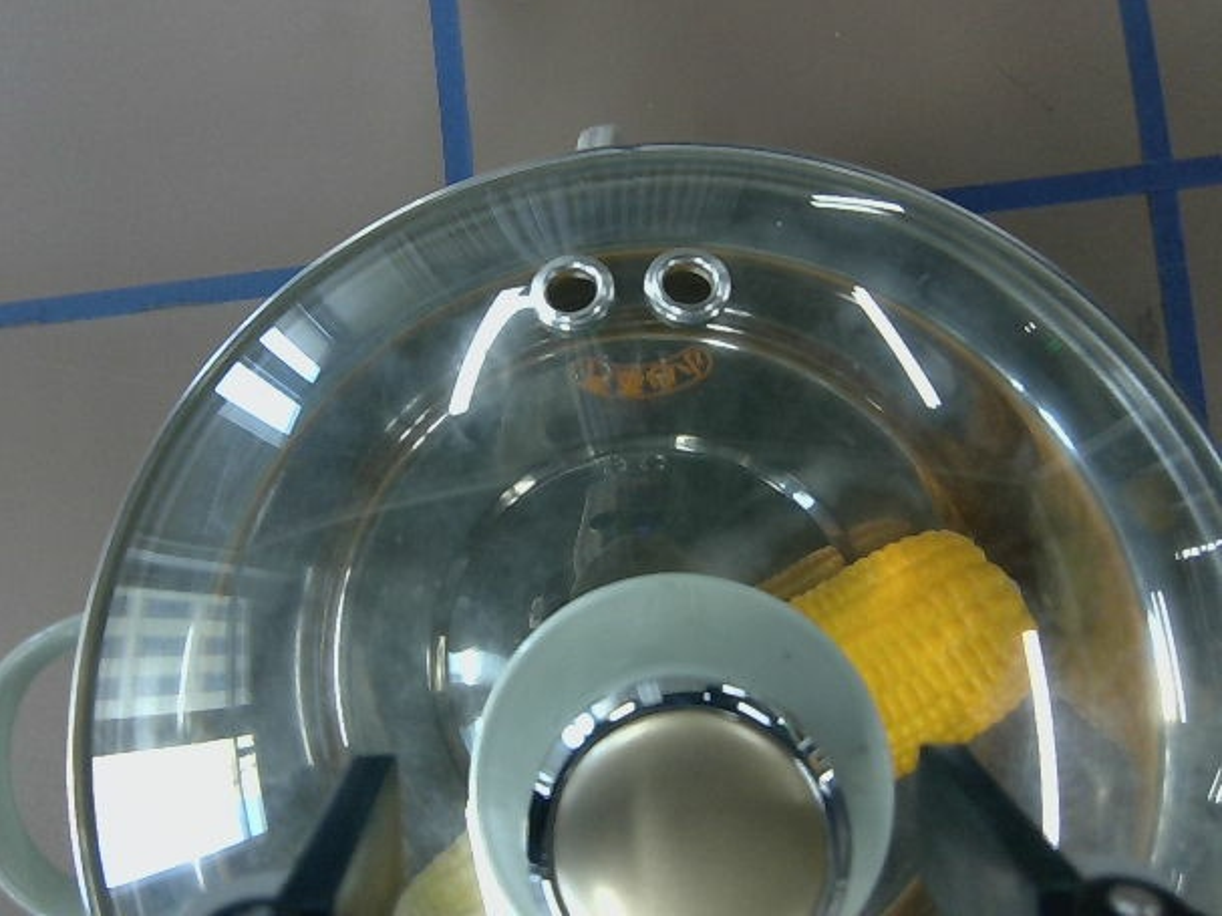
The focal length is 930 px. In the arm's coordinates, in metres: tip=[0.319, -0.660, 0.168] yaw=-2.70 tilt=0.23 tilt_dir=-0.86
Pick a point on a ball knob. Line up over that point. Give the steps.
Ball knob: pixel (691, 824)
Spot straight below the gripper: (652, 776)
Gap right in the image ≈ 0.005 m
Gap up in the image ≈ 0.002 m
Image right, in the arm's axes = (cos(yaw), sin(yaw)) = (cos(-2.70), sin(-2.70)) = (-0.904, -0.427)
Image up, in the arm's axes = (-sin(yaw), cos(yaw)) = (0.427, -0.904)
Move = gap right × image right + gap up × image up = 0.005 × (-0.904, -0.427) + 0.002 × (0.427, -0.904) = (-0.004, -0.004) m
Goal = tip + move = (0.319, -0.660) + (-0.004, -0.004) = (0.315, -0.664) m
Length of the move = √((-0.004)² + (-0.004)²) = 0.006 m
Lined up already (within 0.02 m)? 0.006 < 0.02, so yes
